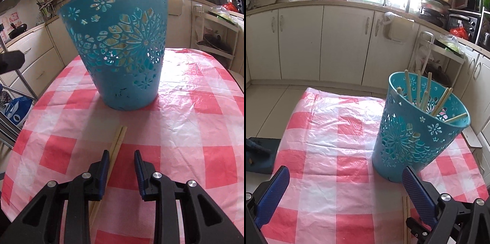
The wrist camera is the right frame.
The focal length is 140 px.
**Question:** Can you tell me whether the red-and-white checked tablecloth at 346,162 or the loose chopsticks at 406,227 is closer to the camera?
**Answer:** loose chopsticks

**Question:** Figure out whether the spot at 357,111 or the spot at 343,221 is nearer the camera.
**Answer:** spot at 343,221

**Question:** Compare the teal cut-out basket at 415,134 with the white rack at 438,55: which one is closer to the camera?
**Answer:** teal cut-out basket

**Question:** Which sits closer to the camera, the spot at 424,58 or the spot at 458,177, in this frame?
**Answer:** spot at 458,177

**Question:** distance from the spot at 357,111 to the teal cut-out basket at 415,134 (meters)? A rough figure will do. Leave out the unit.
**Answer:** 0.23

